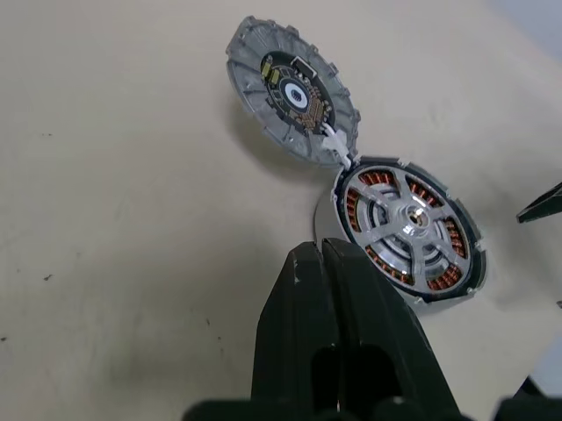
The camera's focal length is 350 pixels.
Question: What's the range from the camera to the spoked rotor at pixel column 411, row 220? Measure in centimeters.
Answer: About 18.2 cm.

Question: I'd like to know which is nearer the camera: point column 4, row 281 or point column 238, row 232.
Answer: Point column 4, row 281 is closest.

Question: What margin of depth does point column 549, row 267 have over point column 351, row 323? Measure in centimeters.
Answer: Roughly 19.2 cm farther from the camera.

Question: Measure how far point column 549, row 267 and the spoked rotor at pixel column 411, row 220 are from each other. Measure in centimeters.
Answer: It comes to 15.7 cm.

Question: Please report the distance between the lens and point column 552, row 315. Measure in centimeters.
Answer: Maybe 22.8 cm.

